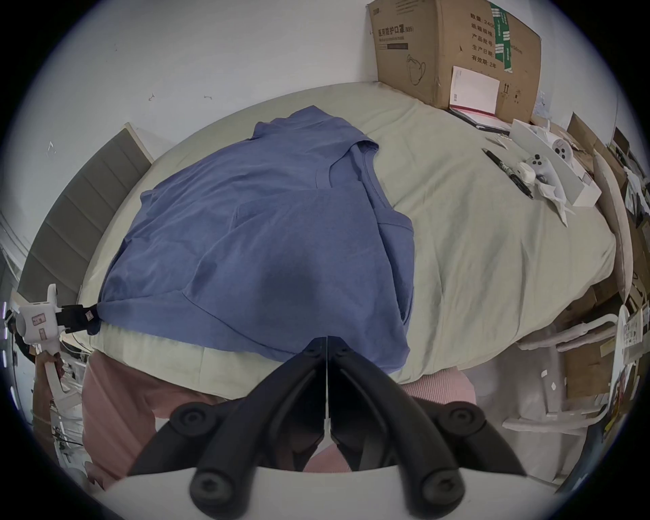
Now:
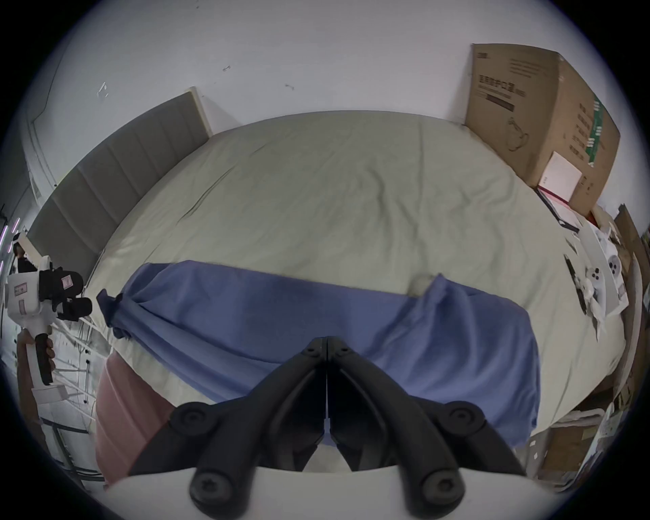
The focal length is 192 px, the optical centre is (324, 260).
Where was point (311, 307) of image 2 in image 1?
[193, 249]
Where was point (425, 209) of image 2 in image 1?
[295, 151]
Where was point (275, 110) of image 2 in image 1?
[201, 122]
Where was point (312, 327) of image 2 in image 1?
[192, 262]
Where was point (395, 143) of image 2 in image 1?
[291, 113]
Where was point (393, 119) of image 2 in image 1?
[301, 95]
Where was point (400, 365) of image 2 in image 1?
[246, 270]
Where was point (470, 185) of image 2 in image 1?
[354, 121]
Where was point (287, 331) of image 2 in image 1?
[178, 270]
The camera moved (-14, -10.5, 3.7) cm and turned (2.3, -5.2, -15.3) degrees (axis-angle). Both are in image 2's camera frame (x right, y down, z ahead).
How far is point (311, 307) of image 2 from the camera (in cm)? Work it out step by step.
In image 1: (193, 249)
Lens distortion: too large to triangulate
Depth by eye ≈ 21.2 cm
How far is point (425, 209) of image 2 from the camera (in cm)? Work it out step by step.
In image 1: (295, 151)
Lens distortion: too large to triangulate
Depth by eye ≈ 28.8 cm
